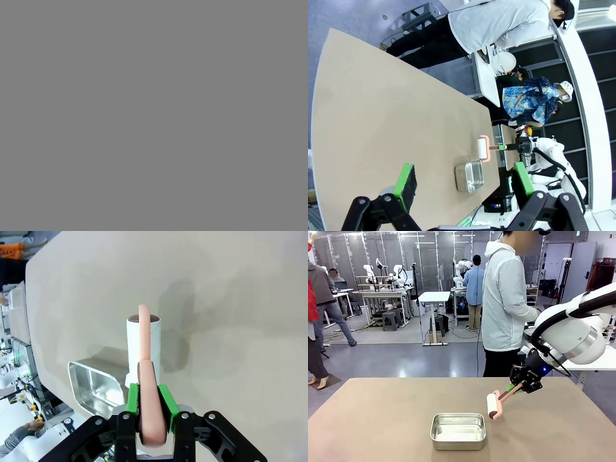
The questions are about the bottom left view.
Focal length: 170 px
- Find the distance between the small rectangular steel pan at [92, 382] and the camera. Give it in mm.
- 427 millimeters.
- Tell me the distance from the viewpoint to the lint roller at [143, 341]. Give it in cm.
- 19.1 centimeters.
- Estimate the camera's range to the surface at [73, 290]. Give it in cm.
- 38.7 centimeters.
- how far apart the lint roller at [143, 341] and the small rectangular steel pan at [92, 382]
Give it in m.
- 0.295 meters.
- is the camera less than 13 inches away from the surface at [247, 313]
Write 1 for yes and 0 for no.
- 1
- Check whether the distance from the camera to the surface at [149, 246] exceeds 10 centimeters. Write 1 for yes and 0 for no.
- 1
